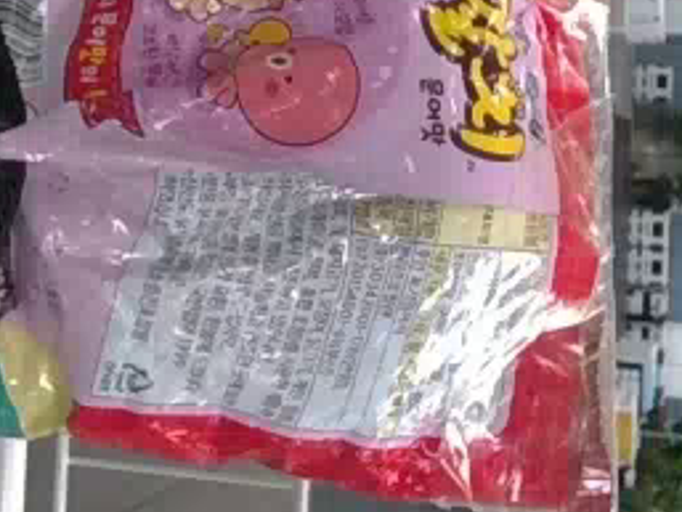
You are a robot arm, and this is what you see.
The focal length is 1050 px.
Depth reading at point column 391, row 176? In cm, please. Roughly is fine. 21 centimetres from the camera.
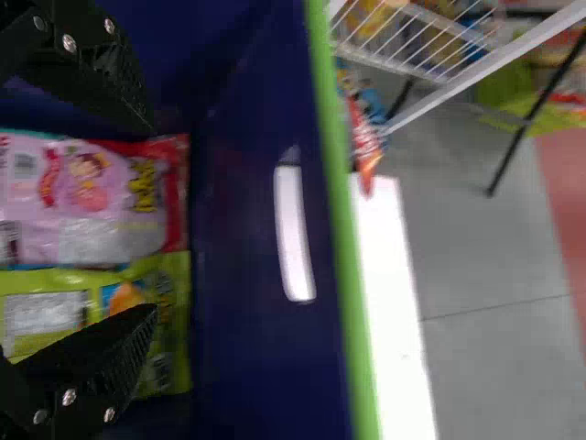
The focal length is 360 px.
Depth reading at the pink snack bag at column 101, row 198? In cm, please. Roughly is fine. 38 centimetres from the camera.
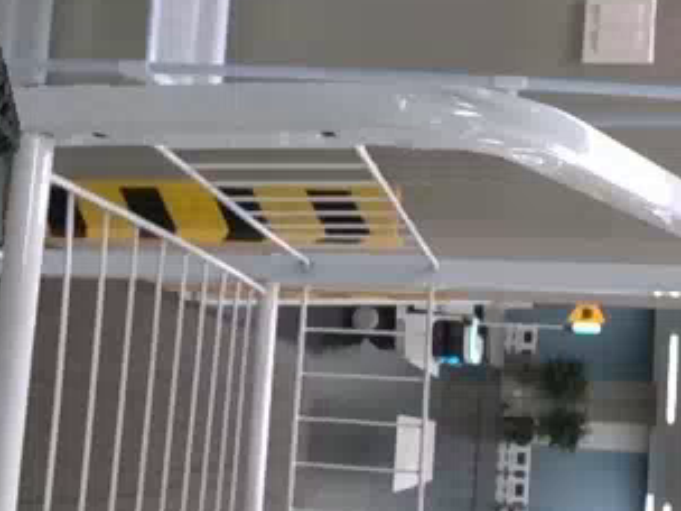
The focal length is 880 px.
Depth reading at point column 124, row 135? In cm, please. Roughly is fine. 29 centimetres from the camera.
